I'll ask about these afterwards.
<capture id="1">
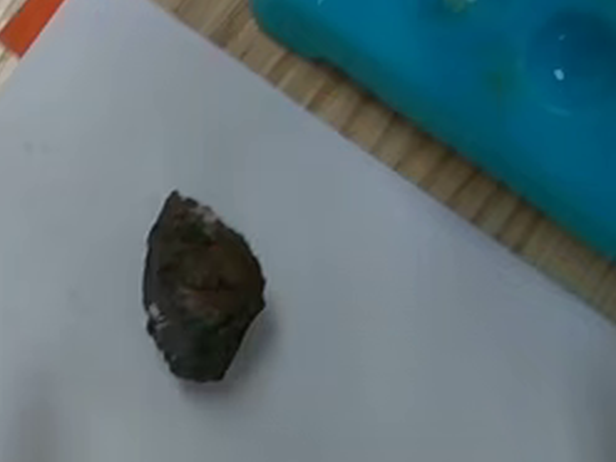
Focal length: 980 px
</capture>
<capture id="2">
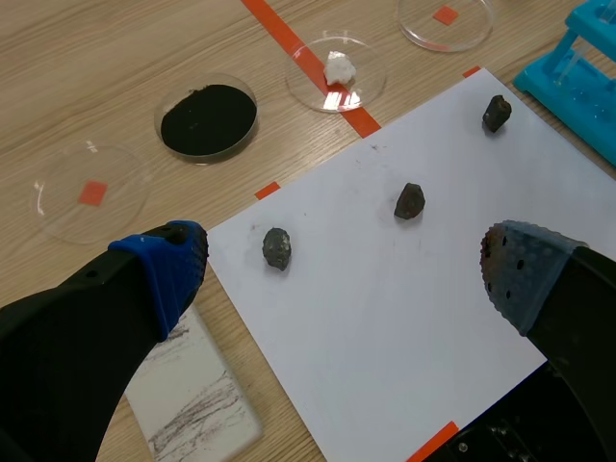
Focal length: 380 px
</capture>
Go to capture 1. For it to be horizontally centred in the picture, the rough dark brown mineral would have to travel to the right.
